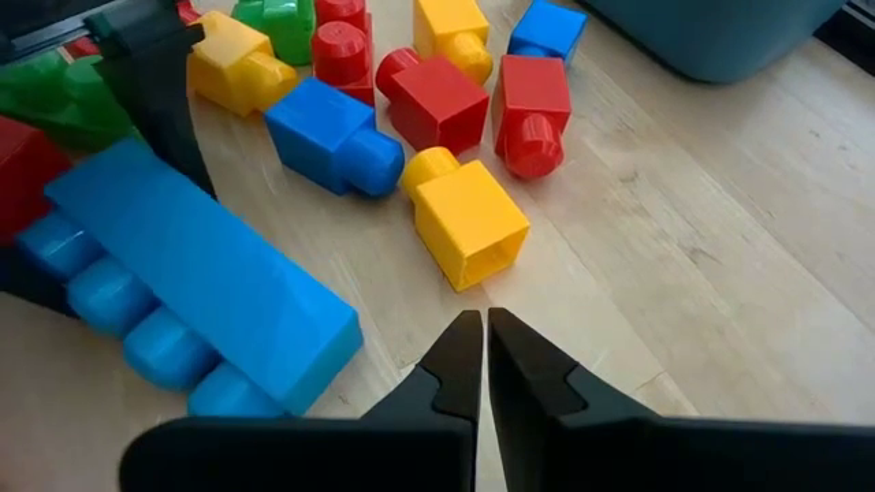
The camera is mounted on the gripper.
* **fingertip offset to the yellow block located at (x=451, y=25) (m; use signs: + is right and up and forward):** +0.00, +0.08, +0.16
* **TCP approach offset of the long blue block located at (x=248, y=313) (m):** 0.04
* **required lateral move for the long blue block located at (x=248, y=313):** left
* **the yellow single-stud brick located at (x=472, y=224) approach-axis distance ahead of gripper (m):** 0.07
